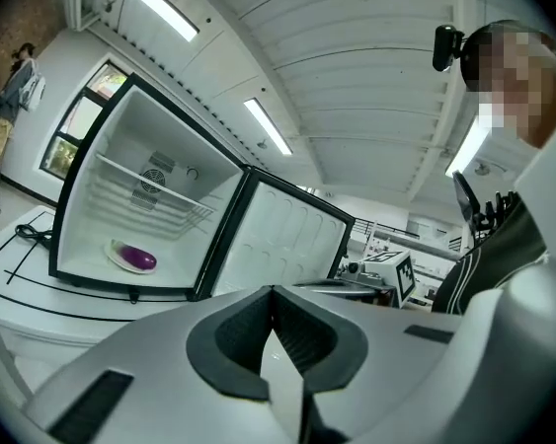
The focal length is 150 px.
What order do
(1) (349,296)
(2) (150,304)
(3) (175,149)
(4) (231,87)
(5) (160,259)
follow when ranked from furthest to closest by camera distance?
(4) (231,87) → (5) (160,259) → (3) (175,149) → (2) (150,304) → (1) (349,296)

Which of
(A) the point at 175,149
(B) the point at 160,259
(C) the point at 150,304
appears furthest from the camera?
(B) the point at 160,259

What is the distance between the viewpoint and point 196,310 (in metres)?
0.067

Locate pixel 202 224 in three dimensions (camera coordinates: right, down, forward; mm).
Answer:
(-261, 11, 486)

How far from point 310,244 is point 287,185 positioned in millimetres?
214

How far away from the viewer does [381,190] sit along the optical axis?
9.647 feet

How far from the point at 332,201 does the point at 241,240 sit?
16.836 feet

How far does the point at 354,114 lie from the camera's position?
64.89 inches

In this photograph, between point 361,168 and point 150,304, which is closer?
point 150,304

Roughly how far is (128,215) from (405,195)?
4019 millimetres

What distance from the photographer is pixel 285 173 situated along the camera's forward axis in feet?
14.070

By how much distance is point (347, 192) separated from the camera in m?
3.364

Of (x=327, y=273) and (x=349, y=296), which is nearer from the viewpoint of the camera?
(x=349, y=296)

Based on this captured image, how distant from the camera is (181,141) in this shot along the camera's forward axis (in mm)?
350

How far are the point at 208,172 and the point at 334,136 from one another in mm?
2326

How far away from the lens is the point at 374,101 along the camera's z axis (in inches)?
51.44

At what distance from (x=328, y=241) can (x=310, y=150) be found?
104.64 inches

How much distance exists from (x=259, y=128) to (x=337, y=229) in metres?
2.997

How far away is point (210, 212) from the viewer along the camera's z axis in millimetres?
481

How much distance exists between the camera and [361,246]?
14.341 feet

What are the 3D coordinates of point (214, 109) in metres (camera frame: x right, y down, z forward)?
(-1.291, -2.343, 2.461)

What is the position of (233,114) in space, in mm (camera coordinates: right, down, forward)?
(-877, -2158, 2513)

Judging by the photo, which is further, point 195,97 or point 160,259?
point 195,97
